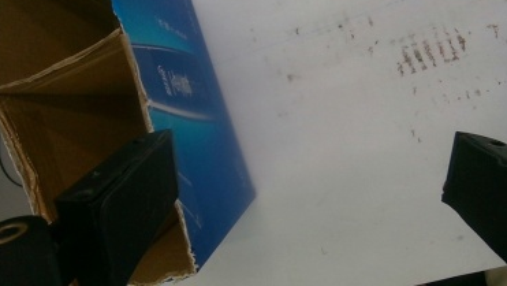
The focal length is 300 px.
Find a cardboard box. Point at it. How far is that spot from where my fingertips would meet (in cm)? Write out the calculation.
Where the fingertips would meet: pixel (306, 141), depth ≈ 11.4 cm
Cardboard box: pixel (104, 77), depth ≈ 23.5 cm
Forward = object depth - fingertip depth = 23.5 - 11.4 = 12.1 cm
Right of the fingertips ≈ -15.0 cm
Down from the fingertips ≈ -4.3 cm
Distance = √(forward² + right² + down²) = √(12.1² + (-15.0)² + (-4.3)²) = 19.7 cm
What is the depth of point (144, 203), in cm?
7.6
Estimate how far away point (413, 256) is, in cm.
32.3
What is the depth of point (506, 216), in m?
0.073
